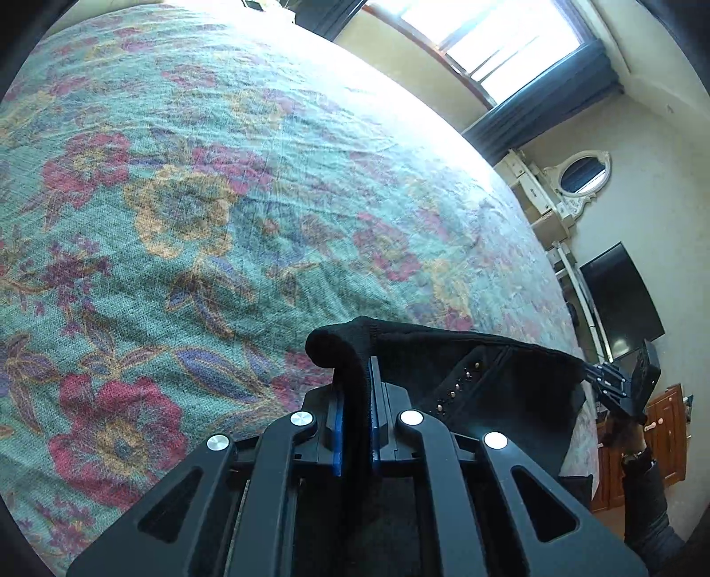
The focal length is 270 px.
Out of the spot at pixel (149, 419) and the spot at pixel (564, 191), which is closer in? The spot at pixel (149, 419).
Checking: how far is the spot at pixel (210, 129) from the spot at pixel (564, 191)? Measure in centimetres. Around 309.2 centimetres.
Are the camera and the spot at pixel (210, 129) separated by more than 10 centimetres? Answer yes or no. Yes.
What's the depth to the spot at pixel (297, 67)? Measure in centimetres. Around 32.4 centimetres.
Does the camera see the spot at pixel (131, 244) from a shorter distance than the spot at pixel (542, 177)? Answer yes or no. Yes.
